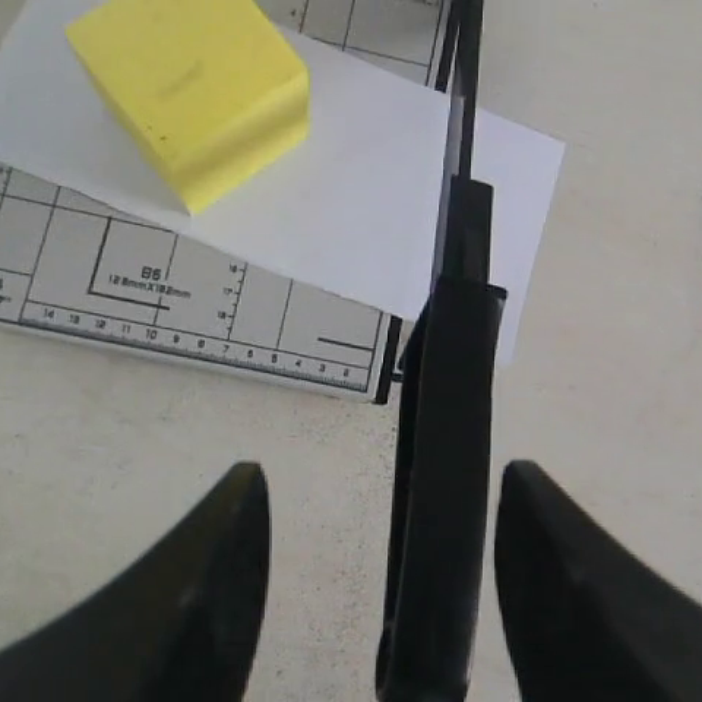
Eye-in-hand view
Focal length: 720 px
Aligning with the yellow cube. Lateral correction? Vertical correction?
Answer:
60 millimetres left, then 60 millimetres up
I need to center on the paper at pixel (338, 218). Shift left or right?
Answer:
Left
Forward gap along the gripper's axis between gripper tips and the yellow cube?
Answer:
161 millimetres
What distance along the pointing axis separates the jaws from the paper?
Answer:
202 millimetres
In the picture from the camera on the wrist, what's the up/down difference between the paper and the gripper's direction line?
Answer:
5 millimetres up
